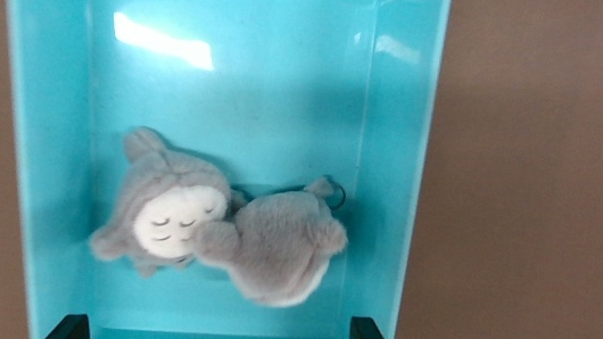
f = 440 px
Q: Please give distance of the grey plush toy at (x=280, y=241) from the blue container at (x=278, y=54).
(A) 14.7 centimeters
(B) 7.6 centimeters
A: A
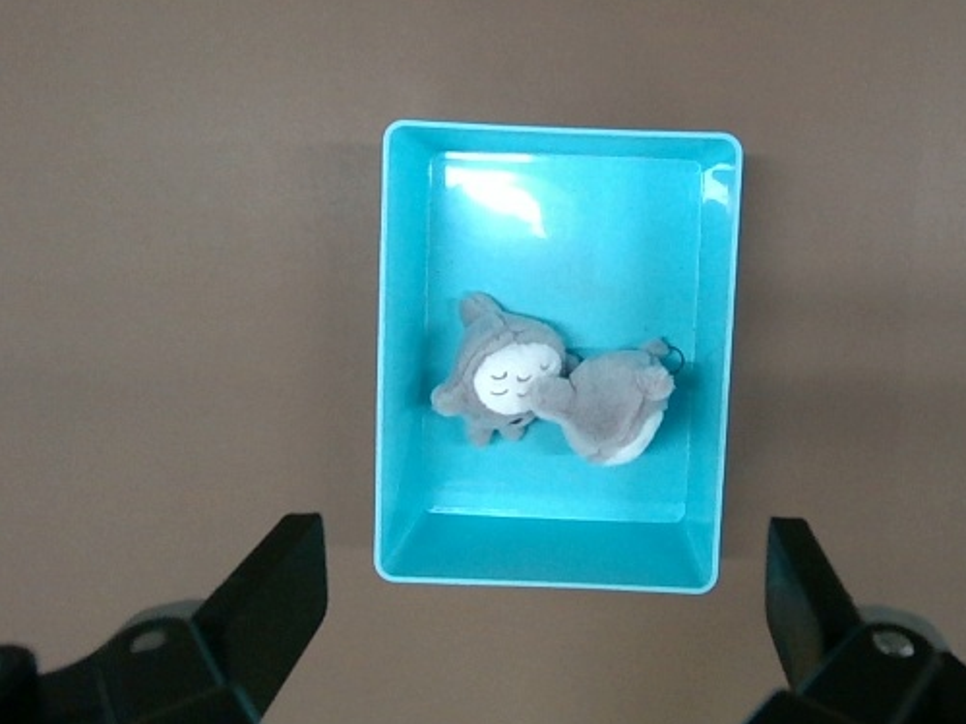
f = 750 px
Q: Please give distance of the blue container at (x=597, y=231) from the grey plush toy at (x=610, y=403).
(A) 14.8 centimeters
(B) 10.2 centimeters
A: A
